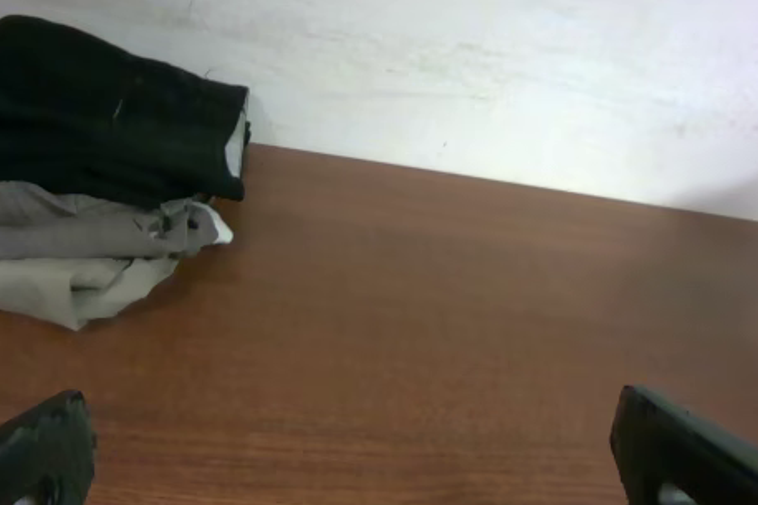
Q: How far apart are the jaw tips and the dark cloth at x=33, y=106?
A: roughly 15.3 inches
